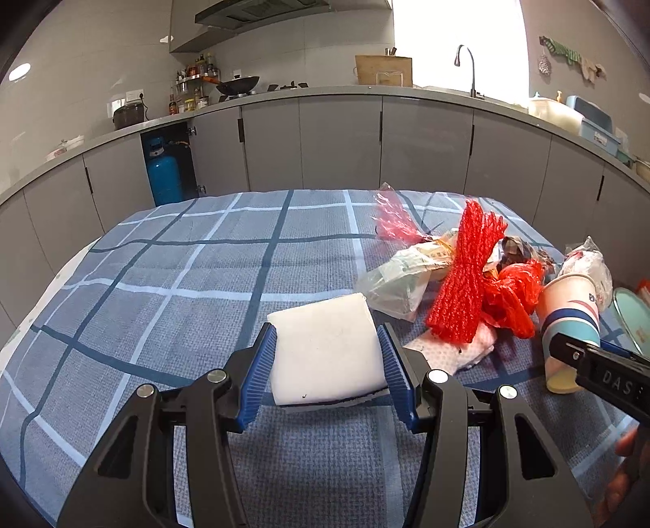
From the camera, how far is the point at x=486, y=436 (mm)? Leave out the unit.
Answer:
55
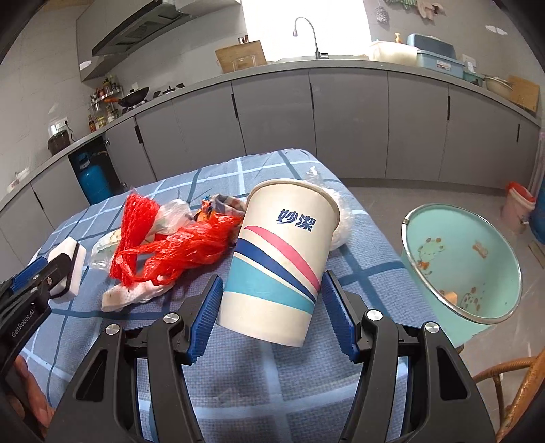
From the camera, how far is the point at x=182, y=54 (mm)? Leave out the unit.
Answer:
1279
